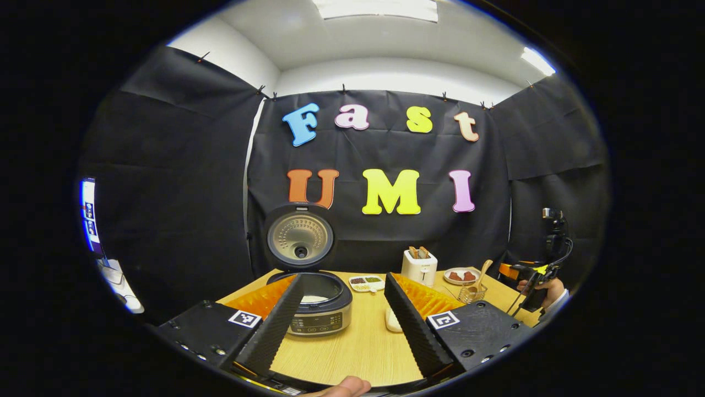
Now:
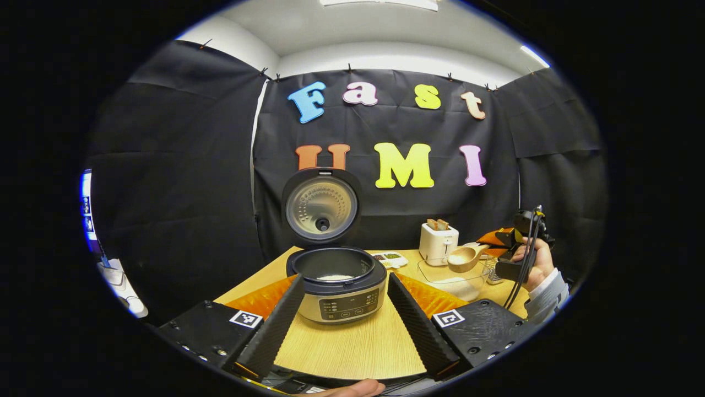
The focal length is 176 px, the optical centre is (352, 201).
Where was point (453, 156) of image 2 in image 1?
[442, 182]
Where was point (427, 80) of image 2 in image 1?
[420, 101]
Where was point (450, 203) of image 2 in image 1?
[436, 229]
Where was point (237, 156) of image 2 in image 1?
[232, 176]
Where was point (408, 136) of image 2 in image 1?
[397, 162]
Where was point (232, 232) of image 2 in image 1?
[224, 248]
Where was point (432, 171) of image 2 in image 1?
[419, 198]
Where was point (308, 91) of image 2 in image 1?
[302, 113]
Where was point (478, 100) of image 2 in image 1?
[472, 121]
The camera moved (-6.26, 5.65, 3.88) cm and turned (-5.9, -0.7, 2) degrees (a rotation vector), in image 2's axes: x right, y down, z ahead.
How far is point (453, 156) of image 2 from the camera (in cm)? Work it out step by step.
Same point in image 1: (442, 182)
Lens distortion: too large to triangulate
Depth ~ 94.4 cm
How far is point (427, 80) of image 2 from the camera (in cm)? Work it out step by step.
Same point in image 1: (420, 101)
Lens distortion: too large to triangulate
Depth ~ 92.5 cm
